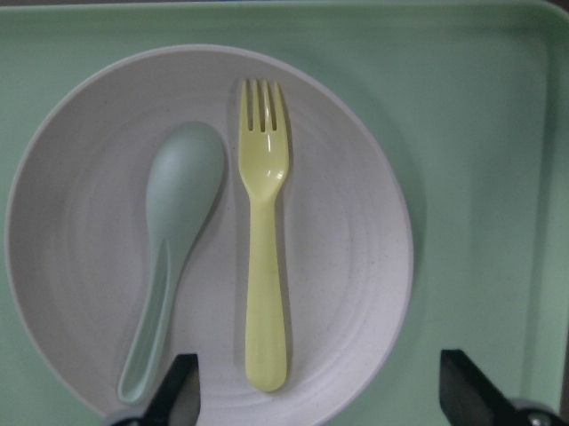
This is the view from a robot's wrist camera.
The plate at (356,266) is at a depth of twenty-two centimetres.
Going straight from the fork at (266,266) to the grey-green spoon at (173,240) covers five centimetres.
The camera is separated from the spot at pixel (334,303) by twenty-two centimetres.
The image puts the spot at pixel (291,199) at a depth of twenty-two centimetres.
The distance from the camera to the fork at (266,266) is twenty-one centimetres.
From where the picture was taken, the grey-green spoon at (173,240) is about twenty-one centimetres away.
